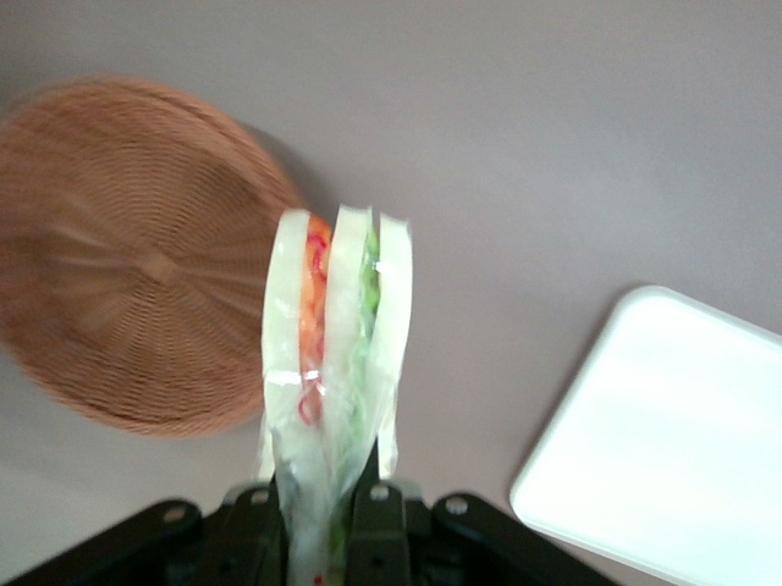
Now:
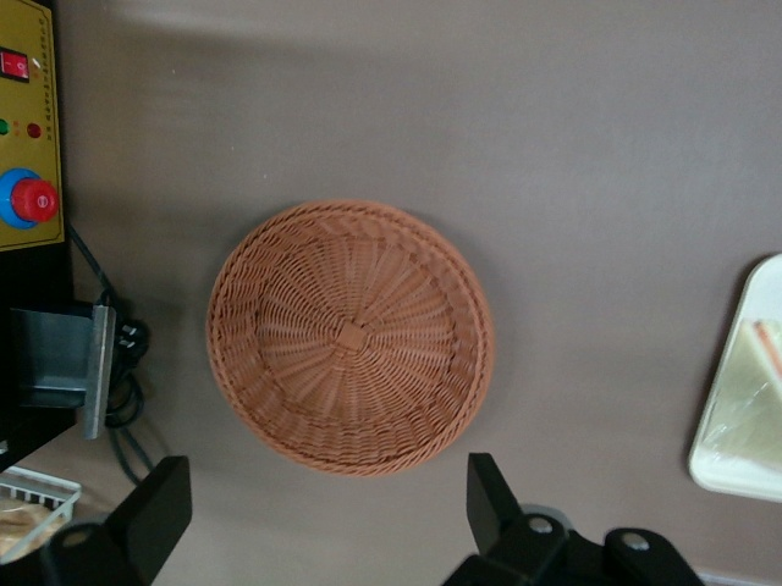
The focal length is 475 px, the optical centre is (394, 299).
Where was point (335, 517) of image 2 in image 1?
[113, 473]
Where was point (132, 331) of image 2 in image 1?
out of view
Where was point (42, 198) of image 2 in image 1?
out of view
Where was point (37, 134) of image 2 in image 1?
out of view
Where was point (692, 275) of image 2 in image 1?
[558, 291]
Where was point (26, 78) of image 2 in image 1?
out of view
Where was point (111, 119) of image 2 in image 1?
out of view
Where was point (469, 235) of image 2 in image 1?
[326, 181]
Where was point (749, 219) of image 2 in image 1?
[630, 244]
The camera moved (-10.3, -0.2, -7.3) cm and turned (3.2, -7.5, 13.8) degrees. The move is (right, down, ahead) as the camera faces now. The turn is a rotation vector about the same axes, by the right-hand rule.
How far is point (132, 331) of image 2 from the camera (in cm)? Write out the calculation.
Same point in image 1: out of view, so can't triangulate
Estimated depth ≈ 53.2 cm
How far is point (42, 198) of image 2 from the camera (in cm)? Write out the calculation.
Same point in image 1: out of view, so can't triangulate
Estimated depth ≈ 45.7 cm
